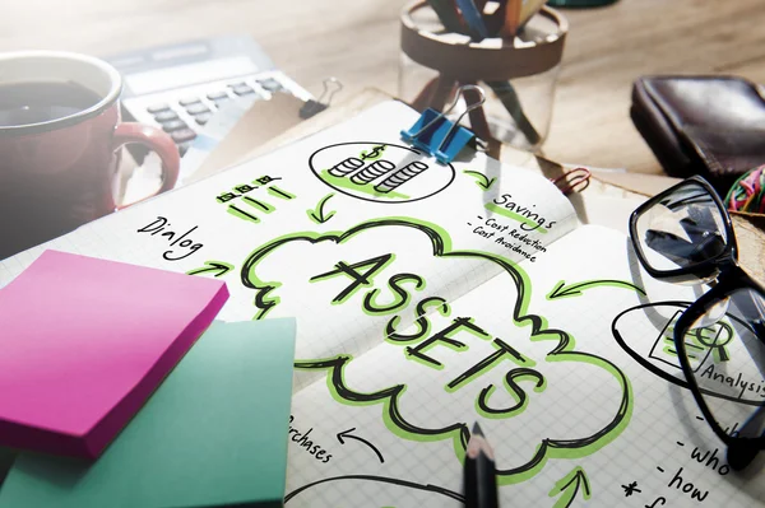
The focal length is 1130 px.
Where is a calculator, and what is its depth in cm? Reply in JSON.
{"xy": [195, 84], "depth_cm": 65.8}
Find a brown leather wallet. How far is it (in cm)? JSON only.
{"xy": [701, 125], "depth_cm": 64.4}
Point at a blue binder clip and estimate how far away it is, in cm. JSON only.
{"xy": [443, 130], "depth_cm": 57.0}
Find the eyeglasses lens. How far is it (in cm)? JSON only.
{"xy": [682, 229], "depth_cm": 54.2}
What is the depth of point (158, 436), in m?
0.426
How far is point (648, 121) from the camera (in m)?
0.670
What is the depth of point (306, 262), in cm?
50.2
